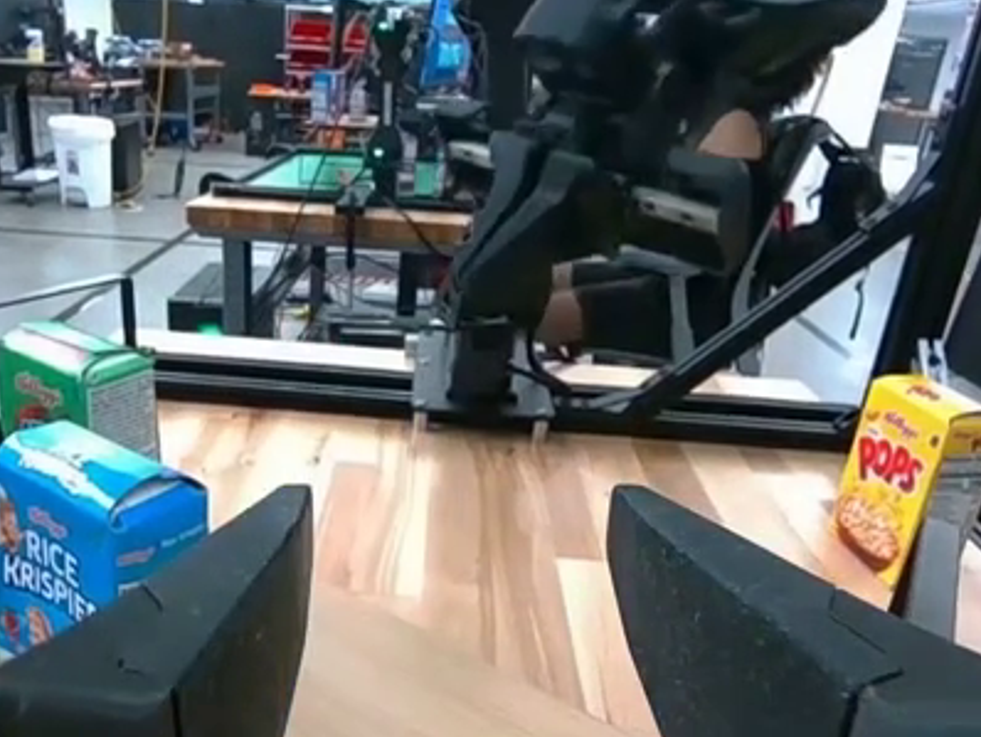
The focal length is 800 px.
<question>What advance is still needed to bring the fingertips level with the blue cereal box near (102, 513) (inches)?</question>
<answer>5.0</answer>
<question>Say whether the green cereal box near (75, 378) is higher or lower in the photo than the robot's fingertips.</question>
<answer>higher</answer>
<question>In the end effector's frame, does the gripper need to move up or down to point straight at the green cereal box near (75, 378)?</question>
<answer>down</answer>
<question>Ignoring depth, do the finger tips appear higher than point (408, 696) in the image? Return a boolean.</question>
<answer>true</answer>
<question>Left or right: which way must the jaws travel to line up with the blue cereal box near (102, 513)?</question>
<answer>left</answer>
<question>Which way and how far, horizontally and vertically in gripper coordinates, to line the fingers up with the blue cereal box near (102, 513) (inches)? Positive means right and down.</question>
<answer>(-4.2, 2.7)</answer>
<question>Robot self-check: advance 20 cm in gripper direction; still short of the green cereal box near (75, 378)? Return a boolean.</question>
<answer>true</answer>
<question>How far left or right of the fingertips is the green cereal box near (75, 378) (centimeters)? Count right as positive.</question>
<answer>-15.7</answer>
